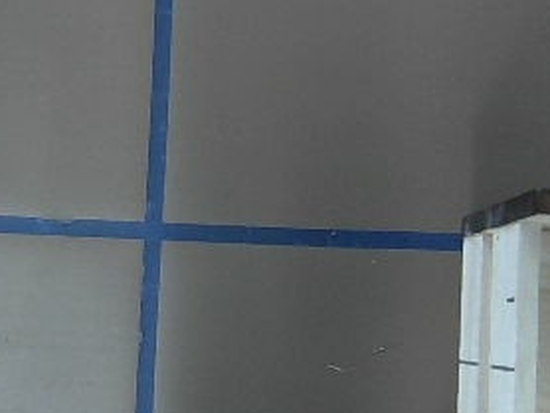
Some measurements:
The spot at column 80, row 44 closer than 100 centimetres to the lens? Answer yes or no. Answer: yes
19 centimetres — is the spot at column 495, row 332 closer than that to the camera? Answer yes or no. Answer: no
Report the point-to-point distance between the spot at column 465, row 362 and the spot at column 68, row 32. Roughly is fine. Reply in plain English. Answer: 28 centimetres or so.
